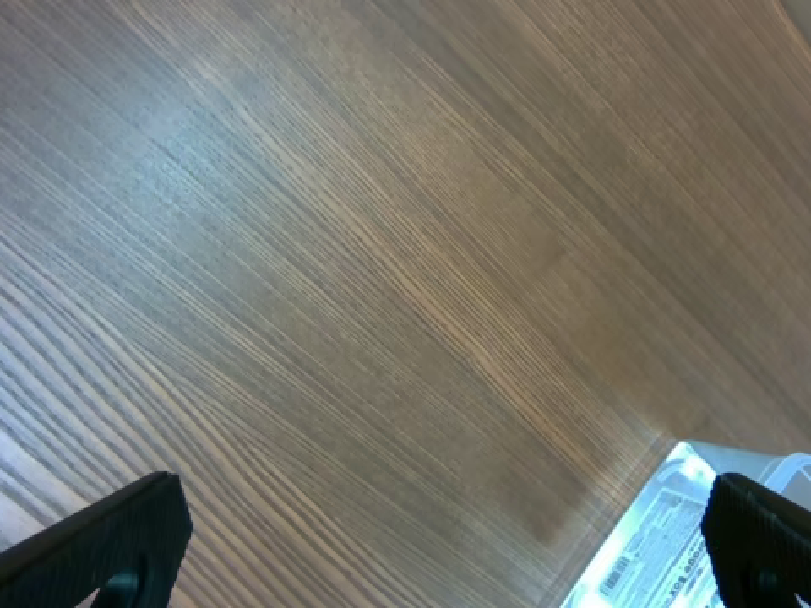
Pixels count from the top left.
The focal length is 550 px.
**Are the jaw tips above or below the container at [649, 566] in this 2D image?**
above

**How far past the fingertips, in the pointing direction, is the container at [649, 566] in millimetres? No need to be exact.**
146 mm

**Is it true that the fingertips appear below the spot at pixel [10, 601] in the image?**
no

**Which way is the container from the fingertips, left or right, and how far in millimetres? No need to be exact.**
116 mm right

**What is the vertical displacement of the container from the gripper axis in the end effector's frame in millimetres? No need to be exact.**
201 mm down

